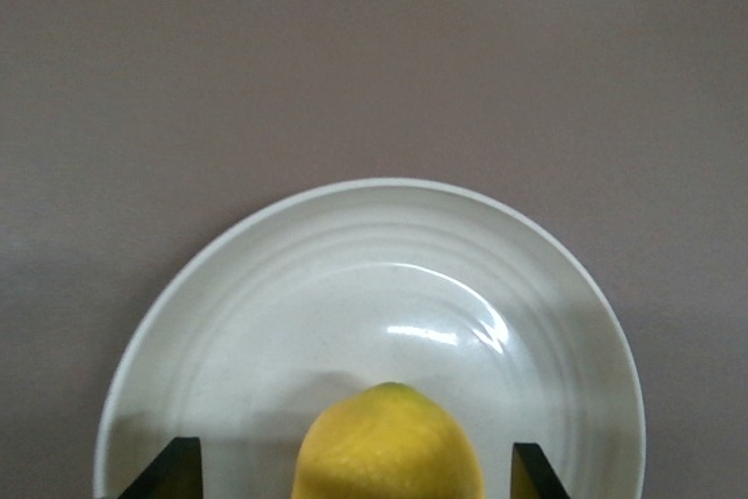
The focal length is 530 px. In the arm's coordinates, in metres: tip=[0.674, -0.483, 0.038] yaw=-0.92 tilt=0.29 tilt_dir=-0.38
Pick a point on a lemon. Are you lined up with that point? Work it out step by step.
Lemon: at (386, 494)
Going straight down, the gripper lands at: (357, 467)
Offset right in the picture ≈ 0.005 m
Offset up in the picture ≈ -0.002 m
Picture right, in the arm's axes = (cos(yaw), sin(yaw)) = (cos(-0.92), sin(-0.92)) = (0.606, -0.796)
Picture up, in the arm's axes = (-sin(yaw), cos(yaw)) = (0.796, 0.606)
Move = offset right * picture right + offset up * picture up = 0.005 * (0.606, -0.796) + (-0.002) * (0.796, 0.606) = (0.001, -0.005) m
Target = tip + move = (0.674, -0.483) + (0.001, -0.005) = (0.675, -0.488) m
Distance to move = sqrt(0.001^2 + (-0.005)^2) = 0.005 m
Lined up (within 0.02 m)? 0.005 < 0.02, so yes
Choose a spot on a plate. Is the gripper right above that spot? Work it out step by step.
Plate: at (361, 249)
Going straight down, the gripper lands at: (357, 467)
Offset right in the picture ≈ 0.008 m
Offset up in the picture ≈ 0.071 m
Picture right, in the arm's axes = (cos(yaw), sin(yaw)) = (cos(-0.92), sin(-0.92)) = (0.606, -0.796)
Picture up, in the arm's axes = (-sin(yaw), cos(yaw)) = (0.796, 0.606)
Move = offset right * picture right + offset up * picture up = 0.008 * (0.606, -0.796) + 0.071 * (0.796, 0.606) = (0.061, 0.037) m
Target = tip + move = (0.674, -0.483) + (0.061, 0.037) = (0.735, -0.446) m
Distance to move = sqrt(0.061^2 + 0.037^2) = 0.071 m
Lined up (within 0.02 m)? 0.071 >= 0.02, so no
